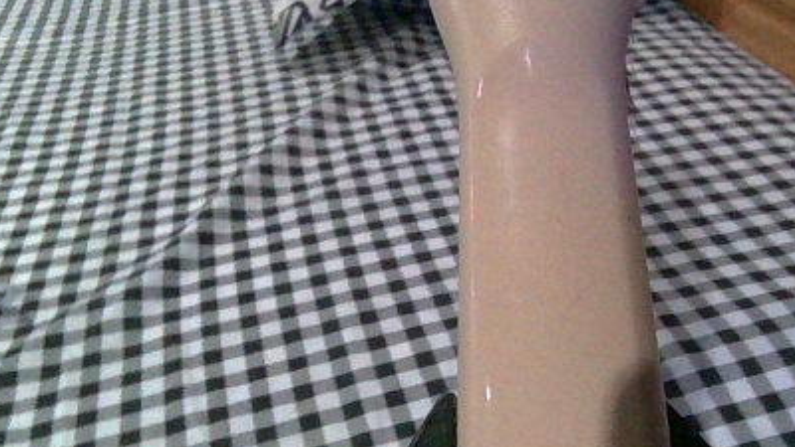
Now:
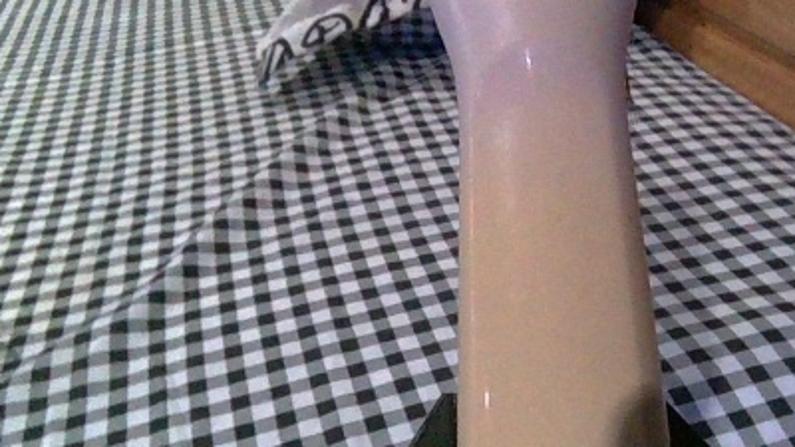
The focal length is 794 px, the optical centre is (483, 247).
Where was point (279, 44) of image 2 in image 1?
[296, 7]
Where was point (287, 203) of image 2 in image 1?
[304, 170]
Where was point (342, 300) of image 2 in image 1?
[361, 271]
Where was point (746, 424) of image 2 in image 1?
[777, 408]
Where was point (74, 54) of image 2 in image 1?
[87, 14]
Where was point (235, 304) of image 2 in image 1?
[251, 273]
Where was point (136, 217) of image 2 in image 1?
[150, 182]
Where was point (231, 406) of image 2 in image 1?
[247, 377]
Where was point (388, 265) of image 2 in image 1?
[408, 235]
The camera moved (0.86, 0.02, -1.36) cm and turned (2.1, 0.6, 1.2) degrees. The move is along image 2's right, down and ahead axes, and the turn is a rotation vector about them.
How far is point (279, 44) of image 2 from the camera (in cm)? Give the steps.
Same point in image 1: (296, 7)
Lens distortion: small
With the camera's turn undone = (296, 7) rotated by (-2.1, -0.6, -1.2) degrees = (285, 42)
Parallax in x = 285 - 279 = 6 px, too small to triangulate
Estimated depth ≈ 70.2 cm
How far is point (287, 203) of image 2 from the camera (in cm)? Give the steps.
Same point in image 1: (304, 170)
Lens distortion: small
With the camera's turn undone = (304, 170) rotated by (-2.1, -0.6, -1.2) degrees = (294, 203)
Parallax in x = 294 - 287 = 7 px, too small to triangulate
Estimated depth ≈ 57.9 cm
